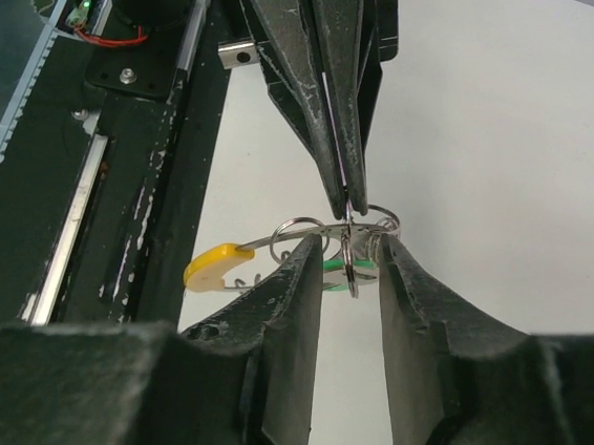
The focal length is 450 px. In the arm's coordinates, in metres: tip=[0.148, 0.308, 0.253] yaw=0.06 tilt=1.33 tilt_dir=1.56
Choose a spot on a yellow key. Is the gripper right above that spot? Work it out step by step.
Yellow key: at (216, 265)
Where the gripper would land: (345, 250)
Gap right in the picture ≈ -0.043 m
Gap up in the picture ≈ 0.008 m (measured parallel to the ground, though from here the point appears below the landing spot)
Picture right, in the arm's axes = (cos(yaw), sin(yaw)) = (cos(0.06), sin(0.06)) = (0.998, 0.060)
Picture up, in the arm's axes = (-sin(yaw), cos(yaw)) = (-0.060, 0.998)
Move = gap right · picture right + gap up · picture up = -0.043 · (0.998, 0.060) + 0.008 · (-0.060, 0.998) = (-0.043, 0.005) m
New position = tip + move = (0.148, 0.308) + (-0.043, 0.005) = (0.105, 0.313) m
Distance to move = √((-0.043)² + 0.005²) = 0.043 m
Lined up (within 0.02 m)? 0.043 ≥ 0.02, so no
